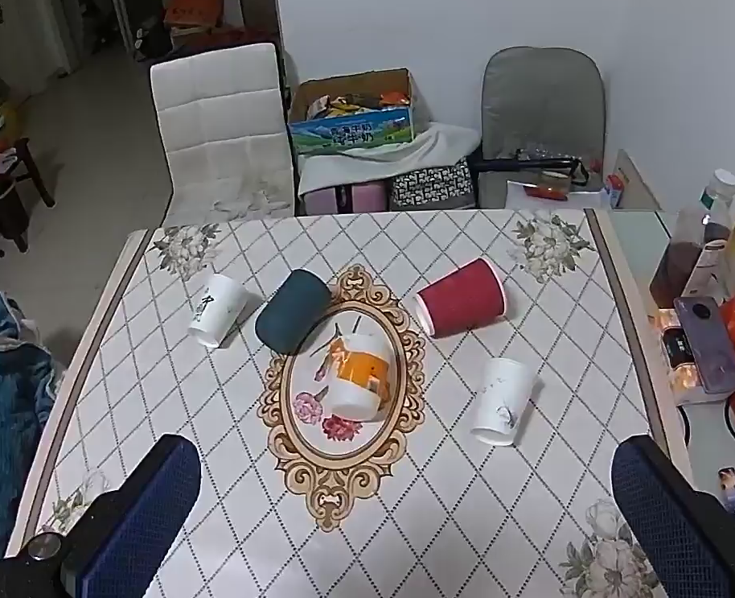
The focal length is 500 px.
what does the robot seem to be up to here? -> it looks like it's about to pick up or sort the cups lying on the table.
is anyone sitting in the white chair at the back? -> no, it's empty of people
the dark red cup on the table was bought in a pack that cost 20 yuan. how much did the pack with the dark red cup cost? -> the pack cost 20 yuan.
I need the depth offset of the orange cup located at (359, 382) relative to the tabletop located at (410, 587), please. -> Estimated 10.9 centimeters.
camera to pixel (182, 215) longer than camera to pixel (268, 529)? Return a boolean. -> True
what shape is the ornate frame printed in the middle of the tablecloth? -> an oval
